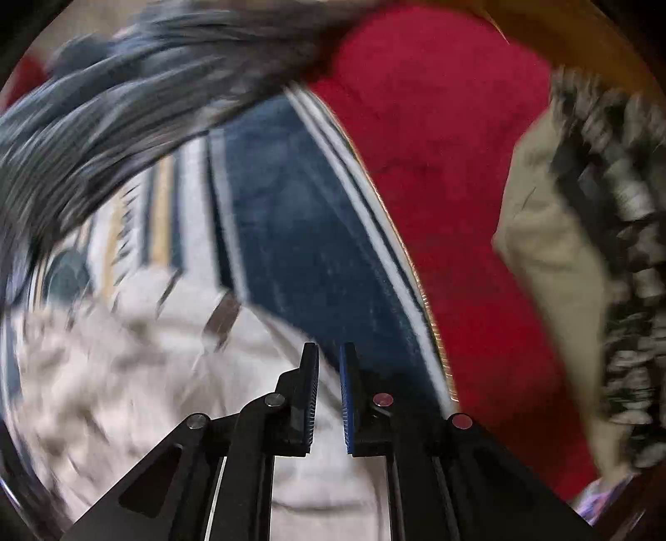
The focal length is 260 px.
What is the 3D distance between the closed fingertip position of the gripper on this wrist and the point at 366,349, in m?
0.027

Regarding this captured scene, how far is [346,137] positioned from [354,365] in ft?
0.625

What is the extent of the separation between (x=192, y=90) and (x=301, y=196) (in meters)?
0.278

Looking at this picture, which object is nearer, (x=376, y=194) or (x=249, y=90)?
(x=376, y=194)

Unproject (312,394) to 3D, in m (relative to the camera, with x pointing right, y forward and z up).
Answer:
(-0.007, 0.077, -0.037)

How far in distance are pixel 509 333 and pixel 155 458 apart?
18.9 cm

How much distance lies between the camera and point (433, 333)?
0.478ft

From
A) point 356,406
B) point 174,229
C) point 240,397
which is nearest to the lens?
point 356,406

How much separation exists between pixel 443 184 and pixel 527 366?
14.6cm

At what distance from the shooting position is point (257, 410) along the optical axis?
2.60 inches

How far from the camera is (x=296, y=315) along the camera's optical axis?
6.24 inches

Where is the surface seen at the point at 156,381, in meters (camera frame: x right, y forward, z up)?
(-0.128, 0.143, -0.073)

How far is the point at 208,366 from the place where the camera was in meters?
0.143

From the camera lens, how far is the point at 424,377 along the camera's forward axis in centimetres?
13.9

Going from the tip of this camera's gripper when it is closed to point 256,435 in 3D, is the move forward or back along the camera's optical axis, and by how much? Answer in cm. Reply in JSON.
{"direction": "back", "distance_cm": 7.3}

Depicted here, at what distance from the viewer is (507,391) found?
4.99 inches

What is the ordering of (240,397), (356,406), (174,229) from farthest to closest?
1. (174,229)
2. (240,397)
3. (356,406)

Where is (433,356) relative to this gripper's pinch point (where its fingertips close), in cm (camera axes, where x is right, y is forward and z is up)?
(5.9, 1.3, -0.8)

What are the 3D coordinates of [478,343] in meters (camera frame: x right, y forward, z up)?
(0.091, 0.139, -0.039)

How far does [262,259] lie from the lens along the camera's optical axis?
0.565 feet

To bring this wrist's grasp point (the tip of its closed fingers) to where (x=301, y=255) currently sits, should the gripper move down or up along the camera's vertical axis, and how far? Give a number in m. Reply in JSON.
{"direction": "up", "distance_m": 0.054}

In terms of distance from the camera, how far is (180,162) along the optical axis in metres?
0.216

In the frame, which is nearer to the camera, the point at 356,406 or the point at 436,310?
the point at 356,406

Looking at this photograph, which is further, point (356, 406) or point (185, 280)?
point (185, 280)

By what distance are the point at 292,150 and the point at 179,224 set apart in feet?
0.385

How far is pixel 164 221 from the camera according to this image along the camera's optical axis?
0.194m

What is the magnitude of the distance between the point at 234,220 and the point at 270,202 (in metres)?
0.031
